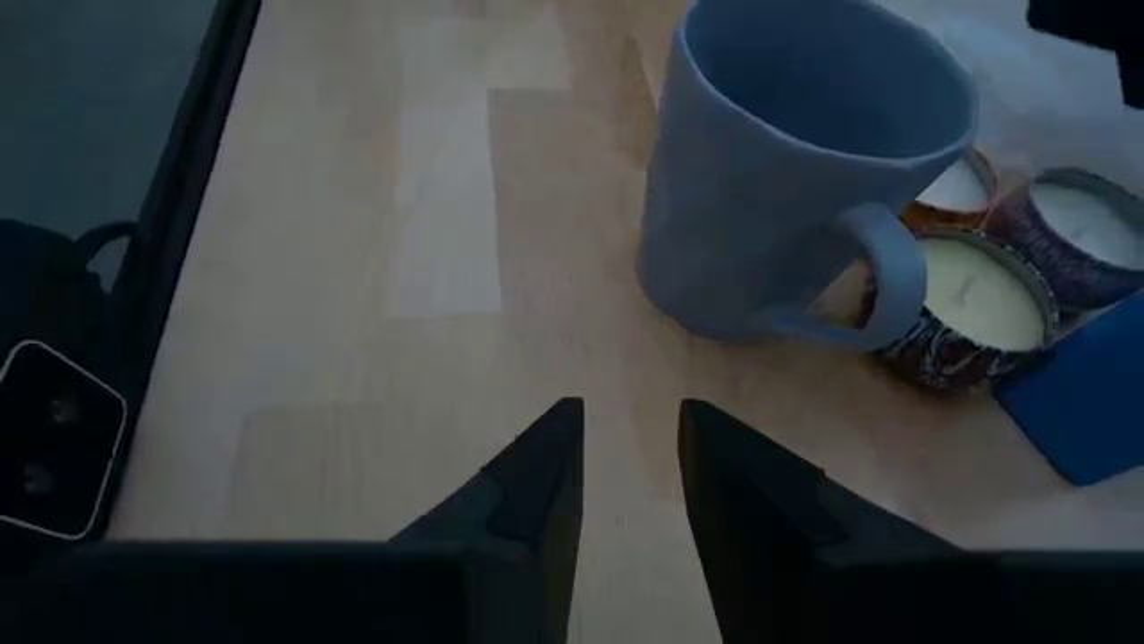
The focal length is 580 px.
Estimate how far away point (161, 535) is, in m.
0.17
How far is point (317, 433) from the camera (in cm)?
18.9
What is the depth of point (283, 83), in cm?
28.2
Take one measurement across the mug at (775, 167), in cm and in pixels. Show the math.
Actual size ≈ 7.7 cm
Endpoints: (656, 146), (918, 192)
Apparent size = √((918 - 656)² + (192 - 146)²) = 266 px
